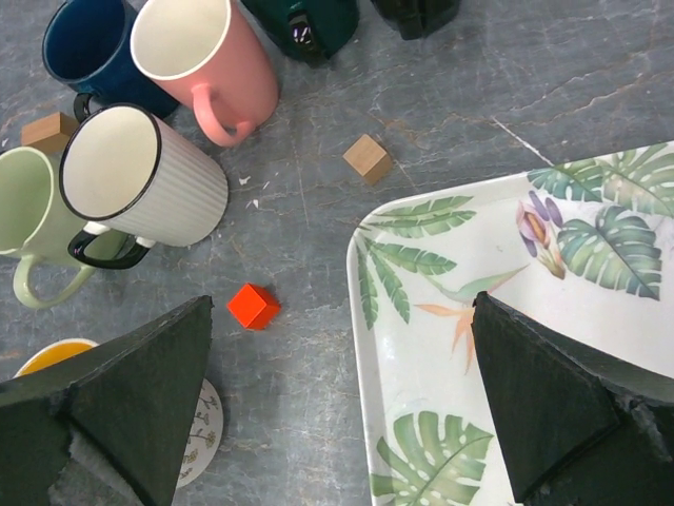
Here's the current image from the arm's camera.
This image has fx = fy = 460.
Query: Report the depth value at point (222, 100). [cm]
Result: 34.3 centimetres.
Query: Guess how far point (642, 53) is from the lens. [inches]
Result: 12.4 inches.
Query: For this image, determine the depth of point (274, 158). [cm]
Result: 39.3 centimetres.
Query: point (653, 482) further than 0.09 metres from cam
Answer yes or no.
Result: No.
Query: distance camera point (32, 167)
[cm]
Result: 38.2 centimetres.
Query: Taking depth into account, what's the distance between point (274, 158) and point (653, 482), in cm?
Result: 36.3 centimetres.
